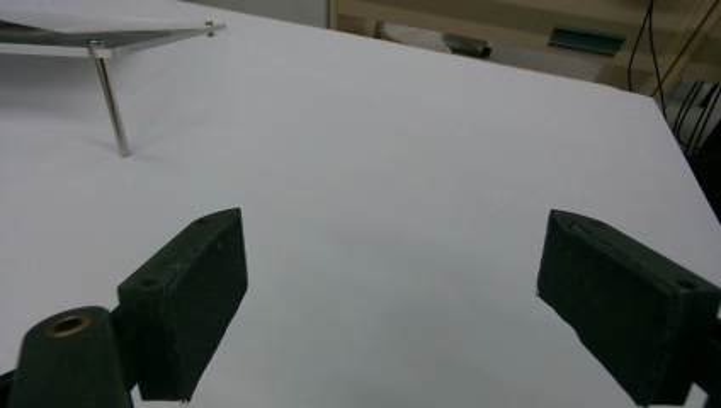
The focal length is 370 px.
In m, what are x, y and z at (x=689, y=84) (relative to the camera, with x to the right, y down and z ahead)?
(1.103, -0.400, 1.230)

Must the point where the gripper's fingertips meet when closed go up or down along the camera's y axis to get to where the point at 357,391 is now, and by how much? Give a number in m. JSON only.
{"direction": "down", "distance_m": 0.068}

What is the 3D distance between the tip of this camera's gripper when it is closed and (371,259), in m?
0.085

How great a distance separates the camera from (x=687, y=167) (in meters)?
0.281

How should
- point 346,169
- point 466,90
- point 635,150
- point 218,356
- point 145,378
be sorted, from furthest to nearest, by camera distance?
1. point 466,90
2. point 635,150
3. point 346,169
4. point 218,356
5. point 145,378

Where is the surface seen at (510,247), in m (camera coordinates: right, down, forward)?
(0.085, 0.025, 0.207)

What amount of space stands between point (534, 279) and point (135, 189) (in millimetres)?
231

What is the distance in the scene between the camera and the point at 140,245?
189 millimetres

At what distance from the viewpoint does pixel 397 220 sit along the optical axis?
0.216m

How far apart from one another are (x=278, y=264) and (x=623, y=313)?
148mm

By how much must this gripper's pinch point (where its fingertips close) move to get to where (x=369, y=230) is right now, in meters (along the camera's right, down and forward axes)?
(-0.003, 0.009, 0.097)

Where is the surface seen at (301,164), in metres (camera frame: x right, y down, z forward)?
(-0.039, -0.027, 0.248)

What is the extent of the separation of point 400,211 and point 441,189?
36mm

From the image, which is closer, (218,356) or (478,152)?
(218,356)

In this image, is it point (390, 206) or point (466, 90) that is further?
point (466, 90)

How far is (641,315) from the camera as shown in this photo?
0.071 metres

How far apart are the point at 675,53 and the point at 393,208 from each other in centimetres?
136.5

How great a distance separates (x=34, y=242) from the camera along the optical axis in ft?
0.610

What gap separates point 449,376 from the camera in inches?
5.98

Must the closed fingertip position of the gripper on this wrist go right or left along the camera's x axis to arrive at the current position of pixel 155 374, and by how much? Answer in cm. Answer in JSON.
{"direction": "left", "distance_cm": 4.5}

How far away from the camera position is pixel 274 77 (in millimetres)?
338

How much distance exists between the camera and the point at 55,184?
21.7 cm

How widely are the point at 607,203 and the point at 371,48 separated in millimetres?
283

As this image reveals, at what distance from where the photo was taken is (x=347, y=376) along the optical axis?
0.149 m

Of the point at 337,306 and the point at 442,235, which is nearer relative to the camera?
the point at 337,306

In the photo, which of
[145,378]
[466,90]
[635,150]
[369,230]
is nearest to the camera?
[145,378]

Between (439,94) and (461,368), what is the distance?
251 millimetres
